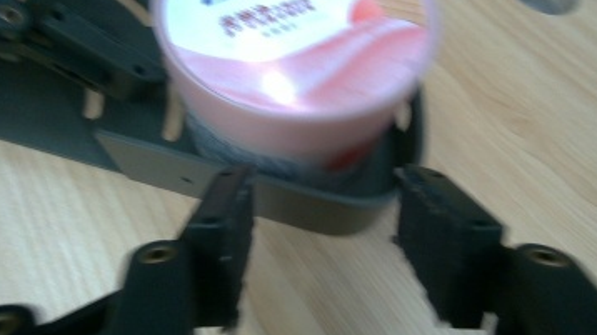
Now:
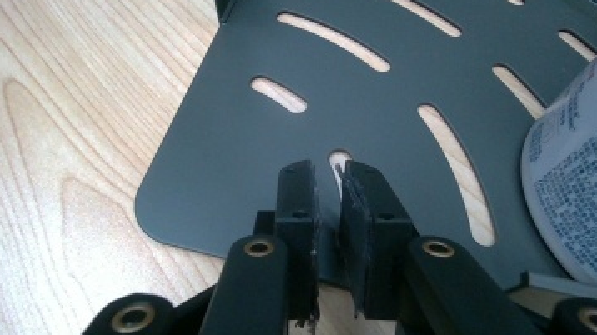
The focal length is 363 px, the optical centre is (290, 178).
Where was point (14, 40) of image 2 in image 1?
out of view
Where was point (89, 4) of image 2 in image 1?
out of view
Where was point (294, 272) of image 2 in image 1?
on the gripper
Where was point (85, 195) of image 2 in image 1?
out of view
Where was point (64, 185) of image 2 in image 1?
out of view
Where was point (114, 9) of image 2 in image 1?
out of view
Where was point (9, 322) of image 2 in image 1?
out of view
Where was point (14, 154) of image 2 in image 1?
out of view
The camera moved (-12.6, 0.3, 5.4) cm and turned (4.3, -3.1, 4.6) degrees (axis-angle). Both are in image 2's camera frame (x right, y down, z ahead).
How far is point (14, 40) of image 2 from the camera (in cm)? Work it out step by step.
Match in image 1: out of view, so can't triangulate
Estimated depth ~ 15.6 cm
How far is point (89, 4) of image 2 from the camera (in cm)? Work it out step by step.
Match in image 1: out of view, so can't triangulate
Estimated depth ~ 16.8 cm
